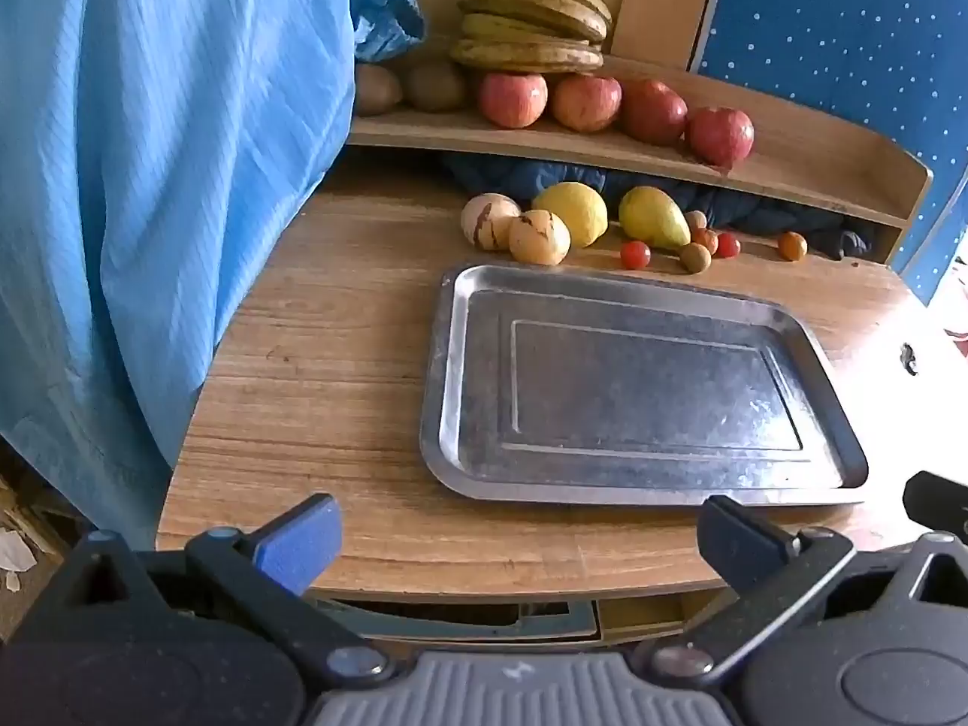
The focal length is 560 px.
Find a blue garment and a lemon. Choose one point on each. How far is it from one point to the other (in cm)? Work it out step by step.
Blue garment: at (102, 144), depth ≈ 23.4 cm
Lemon: at (576, 212), depth ≈ 44.7 cm
Gap across the image ≈ 28.5 cm
Depth gap = 44.7 - 23.4 = 21.3 cm
Distance = sqrt(gap across the image^2 + depth gap^2) = sqrt(28.5^2 + 21.3^2) = 35.6 cm
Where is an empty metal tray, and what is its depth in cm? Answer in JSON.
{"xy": [636, 302], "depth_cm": 43.0}
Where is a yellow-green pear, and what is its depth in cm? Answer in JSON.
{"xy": [654, 217], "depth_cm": 47.3}
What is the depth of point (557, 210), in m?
0.450
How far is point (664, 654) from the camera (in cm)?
6.1
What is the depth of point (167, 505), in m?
0.244
